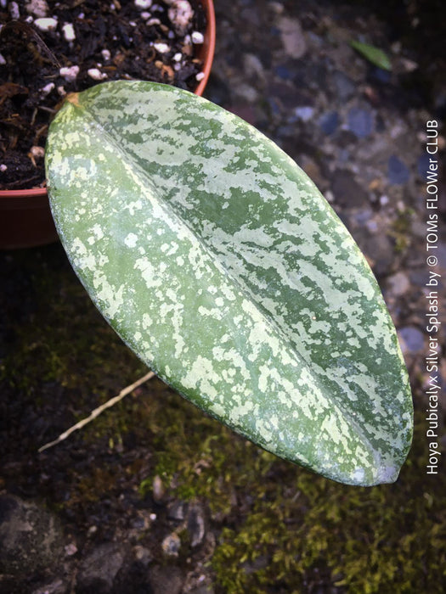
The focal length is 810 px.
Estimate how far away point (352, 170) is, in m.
0.227
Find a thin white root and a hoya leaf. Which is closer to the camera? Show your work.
Thin white root: pixel (98, 411), depth: about 19.6 cm
Hoya leaf: pixel (229, 275), depth: about 14.6 cm
Compare the depths: 14.6 < 19.6
Closer to the camera: hoya leaf
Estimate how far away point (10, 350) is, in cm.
19.4
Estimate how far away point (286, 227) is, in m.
0.144
